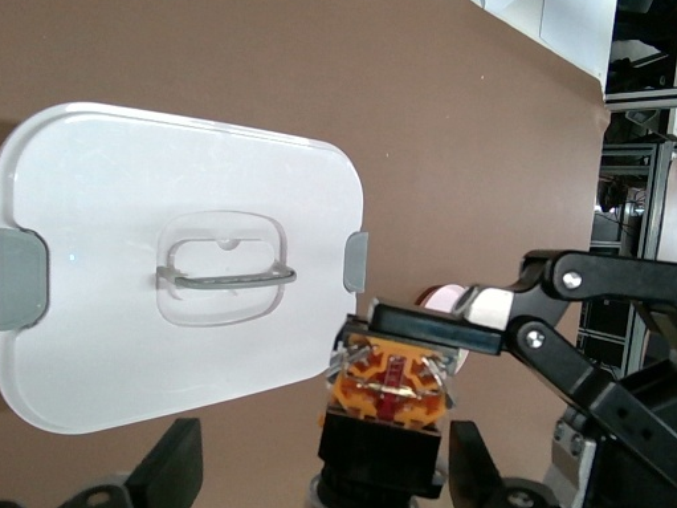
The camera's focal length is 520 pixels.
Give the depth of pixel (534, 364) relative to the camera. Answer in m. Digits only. 0.180
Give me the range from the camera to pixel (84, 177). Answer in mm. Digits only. 356
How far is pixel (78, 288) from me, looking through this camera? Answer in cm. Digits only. 36.2
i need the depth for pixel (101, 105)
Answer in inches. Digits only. 14.3
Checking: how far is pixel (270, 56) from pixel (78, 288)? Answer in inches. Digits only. 15.1
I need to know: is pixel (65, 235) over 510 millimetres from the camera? nope
